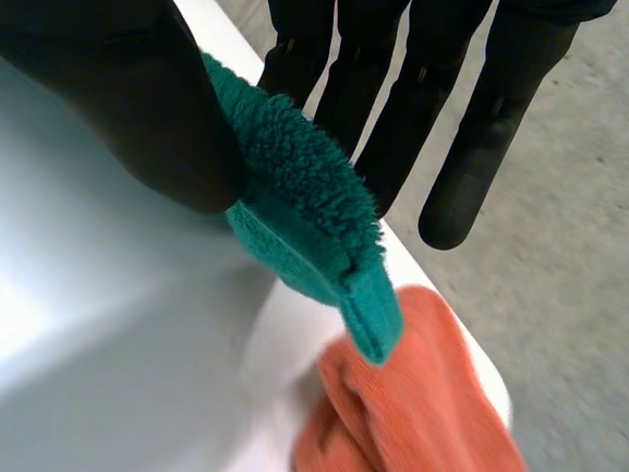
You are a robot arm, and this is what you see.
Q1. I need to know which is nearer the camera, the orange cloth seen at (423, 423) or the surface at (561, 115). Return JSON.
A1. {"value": "orange cloth seen at (423, 423)"}

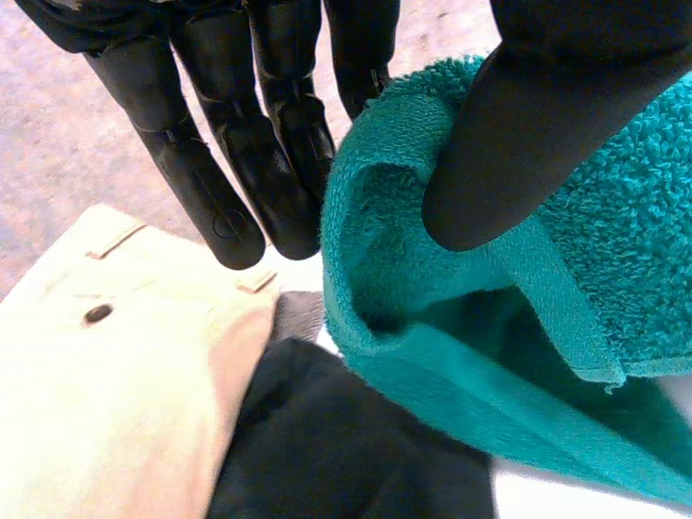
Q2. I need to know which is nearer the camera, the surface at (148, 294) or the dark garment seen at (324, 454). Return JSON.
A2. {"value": "dark garment seen at (324, 454)"}

